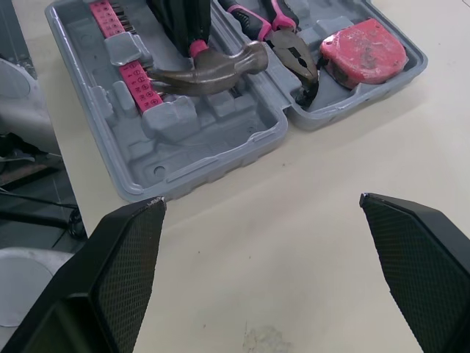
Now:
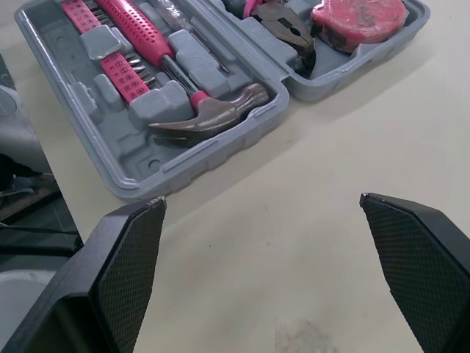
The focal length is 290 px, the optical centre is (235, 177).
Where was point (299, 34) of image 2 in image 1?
[305, 65]
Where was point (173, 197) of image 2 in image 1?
[173, 202]
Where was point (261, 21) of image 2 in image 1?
[272, 48]
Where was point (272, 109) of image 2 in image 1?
[271, 135]
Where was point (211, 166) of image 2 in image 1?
[209, 180]
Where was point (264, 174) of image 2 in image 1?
[255, 193]
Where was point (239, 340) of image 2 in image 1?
[214, 336]
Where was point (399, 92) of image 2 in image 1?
[389, 131]
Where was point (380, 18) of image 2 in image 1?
[381, 62]
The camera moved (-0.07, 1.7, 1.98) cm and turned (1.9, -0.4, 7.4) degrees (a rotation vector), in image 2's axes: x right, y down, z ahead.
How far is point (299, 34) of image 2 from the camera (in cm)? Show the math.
Same point in image 1: (305, 65)
Lens distortion: small
Without the rotation = (305, 65) rotated by (-1.9, 0.4, -7.4) degrees = (292, 68)
Disparity in y = 68 − 34 = 34 px
Pixels from centre = 68 − 177 = -109 px
Depth = (focal length × move down − pixels from centre × move ahead) / disparity = (290 × 1.7 − (-109) × 1.98) / 34 = (493 − (-215.82)) / 34 = 708.82 / 34 = 20.8 cm
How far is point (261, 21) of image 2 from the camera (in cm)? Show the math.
Same point in image 1: (272, 48)
Lens distortion: small
Without the rotation = (272, 48) rotated by (-1.9, 0.4, -7.4) degrees = (257, 56)
Disparity in y = 56 − 21 = 35 px
Pixels from centre = 56 − 177 = -121 px
Depth = (focal length × move down − pixels from centre × move ahead) / disparity = (290 × 1.7 − (-121) × 1.98) / 35 = (493 − (-239.58)) / 35 = 732.58 / 35 = 20.9 cm
